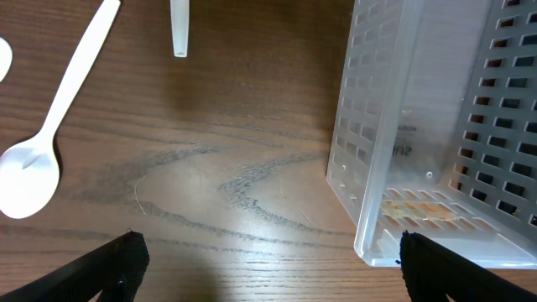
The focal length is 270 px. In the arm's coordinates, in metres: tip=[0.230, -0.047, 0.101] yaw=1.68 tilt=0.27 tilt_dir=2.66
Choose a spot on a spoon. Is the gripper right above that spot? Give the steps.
Spoon: at (28, 162)
Where the gripper would land: (246, 161)
Offset right in the picture ≈ -0.144 m
Offset up in the picture ≈ 0.004 m
Picture right, in the arm's axes = (cos(yaw), sin(yaw)) = (cos(1.68), sin(1.68)) = (-0.109, 0.994)
Picture up, in the arm's axes = (-sin(yaw), cos(yaw)) = (-0.994, -0.109)
Move = offset right × picture right + offset up × picture up = -0.144 × (-0.109, 0.994) + 0.004 × (-0.994, -0.109) = (0.012, -0.144) m
New position = tip + move = (0.230, -0.047) + (0.012, -0.144) = (0.242, -0.191) m
Distance to move = √(0.012² + (-0.144)²) = 0.144 m
Lined up (within 0.02 m)? 0.144 ≥ 0.02, so no
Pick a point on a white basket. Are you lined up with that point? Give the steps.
White basket: at (431, 176)
Where the gripper would land: (246, 161)
Offset right in the picture ≈ 0.155 m
Offset up in the picture ≈ -0.016 m
Picture right, in the arm's axes = (cos(yaw), sin(yaw)) = (cos(1.68), sin(1.68)) = (-0.109, 0.994)
Picture up, in the arm's axes = (-sin(yaw), cos(yaw)) = (-0.994, -0.109)
Move = offset right × picture right + offset up × picture up = 0.155 × (-0.109, 0.994) + (-0.016) × (-0.994, -0.109) = (-0.001, 0.156) m
New position = tip + move = (0.230, -0.047) + (-0.001, 0.156) = (0.229, 0.109) m
Distance to move = √((-0.001)² + 0.156²) = 0.156 m
Lined up (within 0.02 m)? 0.156 ≥ 0.02, so no
